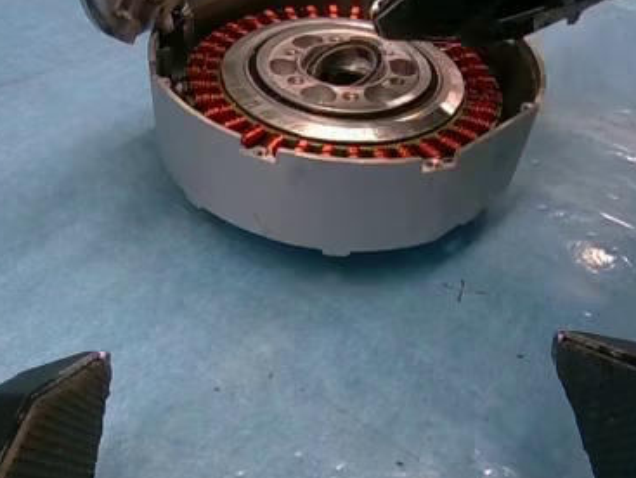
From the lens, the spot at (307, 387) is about 0.13 meters away.
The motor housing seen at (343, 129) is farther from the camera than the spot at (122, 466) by 0.03 meters.
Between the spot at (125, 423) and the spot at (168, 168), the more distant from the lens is the spot at (168, 168).
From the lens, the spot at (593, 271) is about 0.17 meters away.
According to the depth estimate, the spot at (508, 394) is 0.13 meters from the camera.
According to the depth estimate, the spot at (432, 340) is 0.14 meters from the camera.
